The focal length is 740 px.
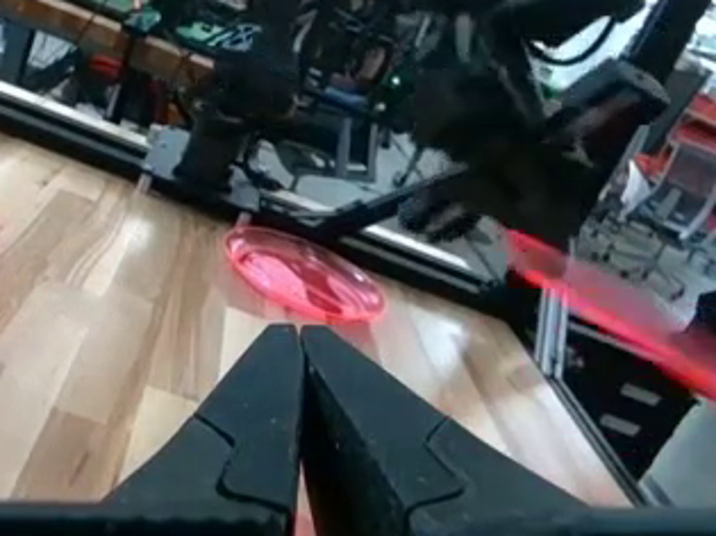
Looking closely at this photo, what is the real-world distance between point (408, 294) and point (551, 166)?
34.6cm

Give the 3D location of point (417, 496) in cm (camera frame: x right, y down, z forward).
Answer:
(0.5, 1.9, 6.3)

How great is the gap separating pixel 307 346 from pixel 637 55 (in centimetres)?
75.3

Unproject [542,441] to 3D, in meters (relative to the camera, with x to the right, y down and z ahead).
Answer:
(0.139, 0.134, 0.608)

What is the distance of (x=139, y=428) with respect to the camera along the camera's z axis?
390 mm

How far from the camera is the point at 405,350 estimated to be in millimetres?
653

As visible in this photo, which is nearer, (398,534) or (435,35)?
(398,534)

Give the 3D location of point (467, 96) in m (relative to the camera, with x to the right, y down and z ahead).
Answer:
(0.064, -0.104, 0.456)

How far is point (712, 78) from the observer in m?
4.969

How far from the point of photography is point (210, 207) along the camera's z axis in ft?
2.444

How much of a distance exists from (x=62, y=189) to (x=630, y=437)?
705 millimetres

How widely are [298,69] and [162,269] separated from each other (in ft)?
0.887

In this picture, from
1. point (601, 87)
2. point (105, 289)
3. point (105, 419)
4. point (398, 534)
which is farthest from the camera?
point (105, 289)

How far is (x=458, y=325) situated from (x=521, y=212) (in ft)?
1.012

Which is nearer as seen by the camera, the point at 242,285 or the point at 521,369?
the point at 242,285

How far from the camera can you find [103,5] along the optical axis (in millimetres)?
1791

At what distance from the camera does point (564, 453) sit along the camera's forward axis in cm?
61.0

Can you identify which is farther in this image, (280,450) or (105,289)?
(105,289)

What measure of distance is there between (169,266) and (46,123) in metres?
0.274

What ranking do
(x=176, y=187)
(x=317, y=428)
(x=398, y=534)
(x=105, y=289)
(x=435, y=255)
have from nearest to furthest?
(x=398, y=534) → (x=317, y=428) → (x=105, y=289) → (x=176, y=187) → (x=435, y=255)

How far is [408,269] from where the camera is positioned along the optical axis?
2.698ft

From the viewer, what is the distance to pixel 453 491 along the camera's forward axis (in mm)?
63

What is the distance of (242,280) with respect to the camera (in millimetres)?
632
